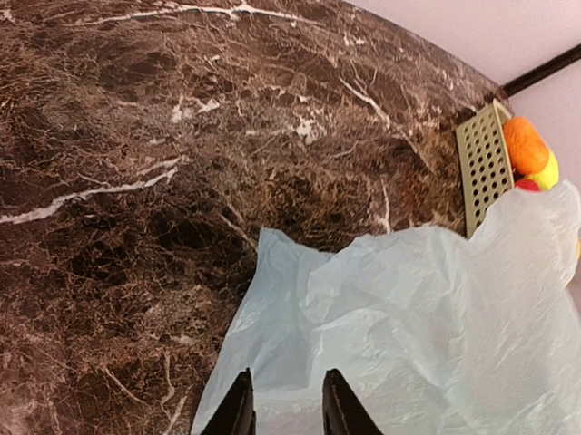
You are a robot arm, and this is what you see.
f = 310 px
If the gripper were to line up with the orange fruit at pixel (527, 149), would it shift left or right?
1) left
2) right
2
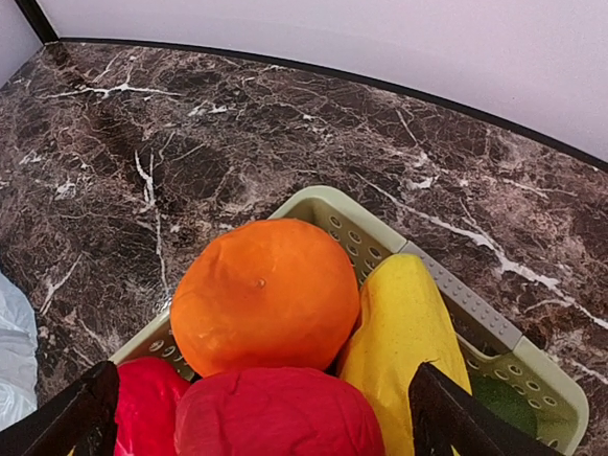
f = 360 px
If the gripper were to line up with the red fruit at pixel (152, 388), would it shift left or right?
1) left
2) right
1
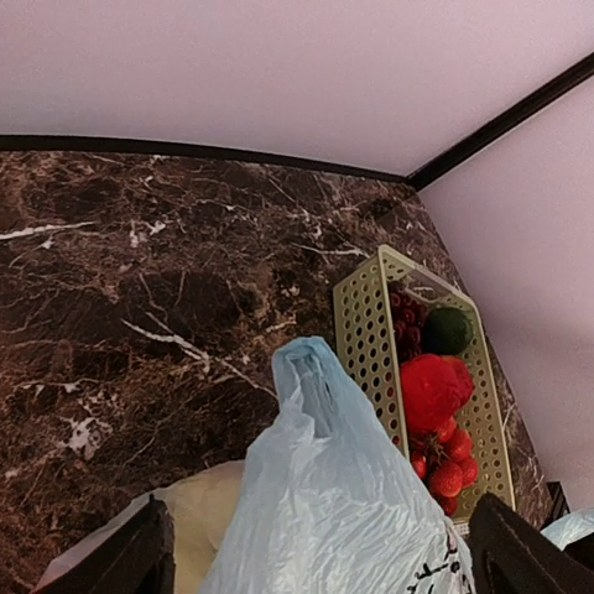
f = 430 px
If the gripper were to line up with the basket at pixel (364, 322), would it shift left or right?
1) left
2) right
2
